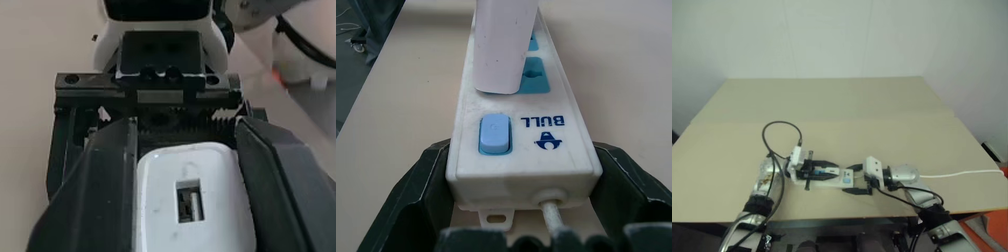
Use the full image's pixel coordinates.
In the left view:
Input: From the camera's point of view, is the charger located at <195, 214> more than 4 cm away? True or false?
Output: true
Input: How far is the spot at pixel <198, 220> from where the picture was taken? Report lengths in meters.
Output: 0.08 m
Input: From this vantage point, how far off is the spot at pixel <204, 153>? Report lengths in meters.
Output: 0.09 m
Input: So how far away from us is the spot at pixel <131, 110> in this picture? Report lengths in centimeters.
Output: 19 cm
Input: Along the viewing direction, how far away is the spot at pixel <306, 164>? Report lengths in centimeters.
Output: 8 cm
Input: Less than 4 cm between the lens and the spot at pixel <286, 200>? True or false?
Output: false
